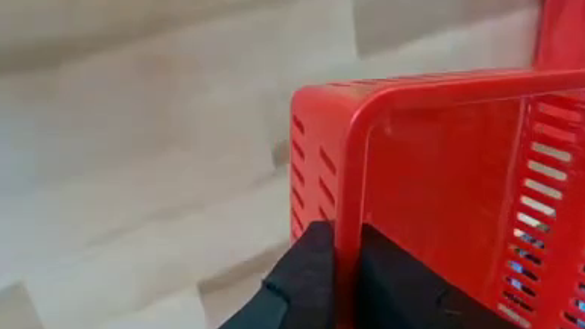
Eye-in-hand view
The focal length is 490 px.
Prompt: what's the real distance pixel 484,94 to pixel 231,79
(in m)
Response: Approx. 0.163 m.

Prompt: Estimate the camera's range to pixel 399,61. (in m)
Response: Approx. 0.289 m.

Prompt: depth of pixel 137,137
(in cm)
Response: Approx. 22.1 cm.

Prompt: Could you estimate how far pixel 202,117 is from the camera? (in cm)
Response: Approx. 23.4 cm.

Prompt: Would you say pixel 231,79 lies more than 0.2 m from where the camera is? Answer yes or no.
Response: Yes.

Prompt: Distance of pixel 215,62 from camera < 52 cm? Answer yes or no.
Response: Yes.

